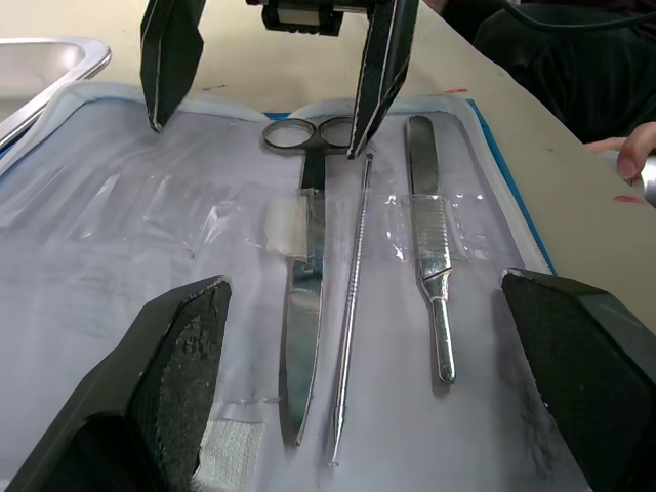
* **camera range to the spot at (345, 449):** 0.08 m
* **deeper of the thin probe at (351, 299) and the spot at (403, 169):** the spot at (403, 169)
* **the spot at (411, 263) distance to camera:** 0.12 m
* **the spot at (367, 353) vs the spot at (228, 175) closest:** the spot at (367, 353)
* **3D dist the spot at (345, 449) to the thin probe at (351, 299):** 0.04 m
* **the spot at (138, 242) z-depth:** 0.13 m
